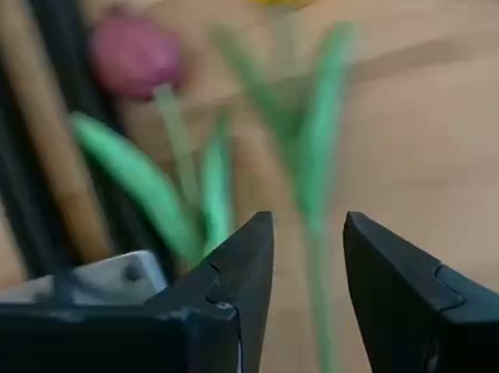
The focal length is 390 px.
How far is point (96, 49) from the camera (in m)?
0.206
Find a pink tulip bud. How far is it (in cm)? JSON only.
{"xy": [136, 53], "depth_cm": 20.2}
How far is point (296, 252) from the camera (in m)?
0.215
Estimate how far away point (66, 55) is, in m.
0.206
